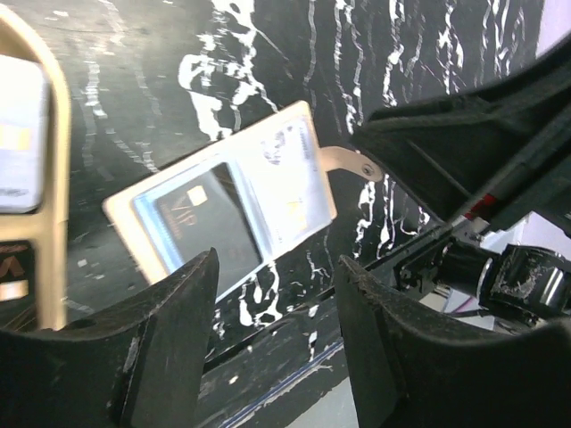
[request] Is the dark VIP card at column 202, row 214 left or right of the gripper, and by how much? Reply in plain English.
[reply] Centering the tool tip on the dark VIP card at column 202, row 214 calls for a sideways translation of 5 centimetres to the left.
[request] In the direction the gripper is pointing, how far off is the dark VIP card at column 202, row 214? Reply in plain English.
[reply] The approach depth from the fingertips to the dark VIP card at column 202, row 214 is about 6 centimetres.
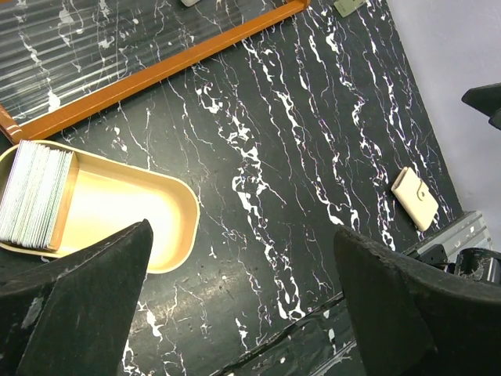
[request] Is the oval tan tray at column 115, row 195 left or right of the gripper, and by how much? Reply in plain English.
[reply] Centering the tool tip on the oval tan tray calls for a sideways translation of 14 centimetres to the left.
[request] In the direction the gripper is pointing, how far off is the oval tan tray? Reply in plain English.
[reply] The approach depth from the fingertips to the oval tan tray is about 13 centimetres.
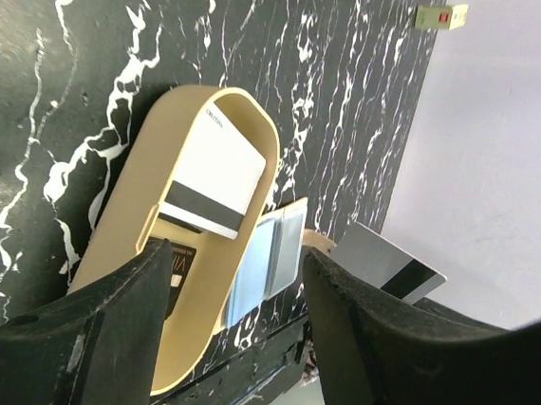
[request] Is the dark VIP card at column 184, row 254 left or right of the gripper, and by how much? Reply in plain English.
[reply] Centering the tool tip on the dark VIP card at column 184, row 254 calls for a sideways translation of 4 centimetres to the left.
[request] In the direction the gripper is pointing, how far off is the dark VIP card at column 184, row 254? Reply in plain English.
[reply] The approach depth from the fingertips to the dark VIP card at column 184, row 254 is about 6 centimetres.
